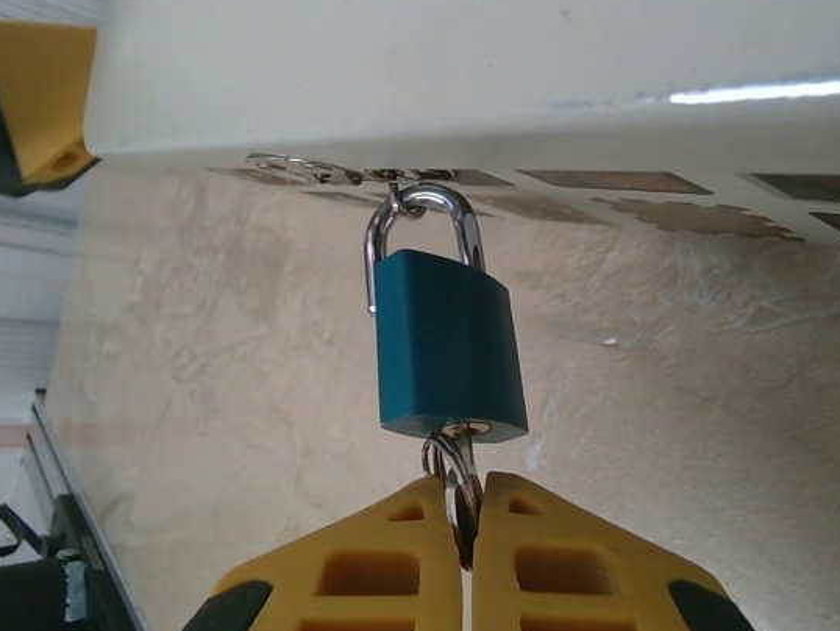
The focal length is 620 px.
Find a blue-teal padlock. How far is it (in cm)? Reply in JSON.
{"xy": [448, 363], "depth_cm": 8.2}
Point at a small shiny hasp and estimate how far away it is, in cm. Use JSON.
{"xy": [417, 197], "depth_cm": 9.8}
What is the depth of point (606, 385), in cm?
13.6
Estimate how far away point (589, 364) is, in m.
0.14
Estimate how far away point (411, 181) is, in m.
0.10
